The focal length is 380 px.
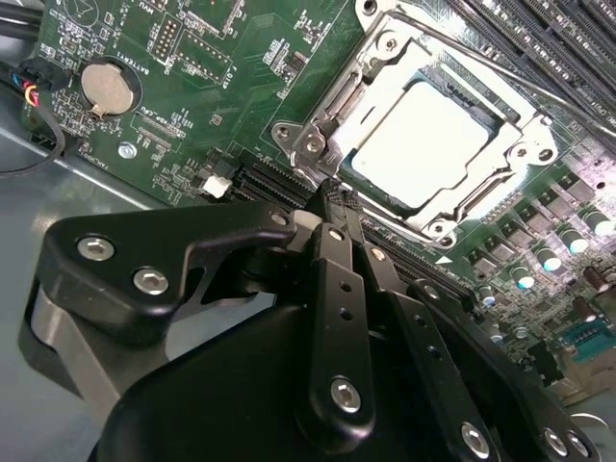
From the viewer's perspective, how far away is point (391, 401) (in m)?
0.07

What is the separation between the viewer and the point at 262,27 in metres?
0.14

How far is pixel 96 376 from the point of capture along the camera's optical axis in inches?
2.52

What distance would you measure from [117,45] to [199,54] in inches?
1.23

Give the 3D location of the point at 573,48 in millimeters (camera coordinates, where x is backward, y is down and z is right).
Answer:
(-132, -63, 94)

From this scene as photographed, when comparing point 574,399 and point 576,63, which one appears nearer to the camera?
point 576,63

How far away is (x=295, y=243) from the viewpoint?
115mm

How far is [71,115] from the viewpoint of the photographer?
0.523 ft

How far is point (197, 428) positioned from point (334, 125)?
0.12 metres

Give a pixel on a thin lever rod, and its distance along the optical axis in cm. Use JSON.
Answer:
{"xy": [462, 52], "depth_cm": 13.5}

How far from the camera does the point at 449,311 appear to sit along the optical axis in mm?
111

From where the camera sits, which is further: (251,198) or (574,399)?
(574,399)

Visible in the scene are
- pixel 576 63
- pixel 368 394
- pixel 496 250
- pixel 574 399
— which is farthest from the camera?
pixel 574 399

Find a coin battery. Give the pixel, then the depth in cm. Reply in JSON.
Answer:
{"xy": [104, 86], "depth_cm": 14.6}

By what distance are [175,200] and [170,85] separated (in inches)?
2.13

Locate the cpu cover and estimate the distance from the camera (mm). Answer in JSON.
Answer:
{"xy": [482, 192], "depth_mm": 164}

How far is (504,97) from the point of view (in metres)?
0.14

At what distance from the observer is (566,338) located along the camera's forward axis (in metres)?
0.22

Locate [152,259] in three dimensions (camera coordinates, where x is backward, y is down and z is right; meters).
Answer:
(-0.075, 0.006, -0.030)

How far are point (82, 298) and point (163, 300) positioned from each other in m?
0.01
